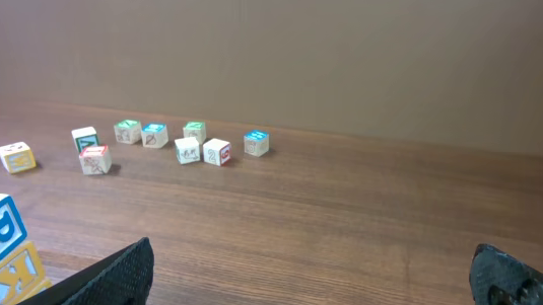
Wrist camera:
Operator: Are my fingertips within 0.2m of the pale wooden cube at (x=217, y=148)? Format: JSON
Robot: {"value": false}
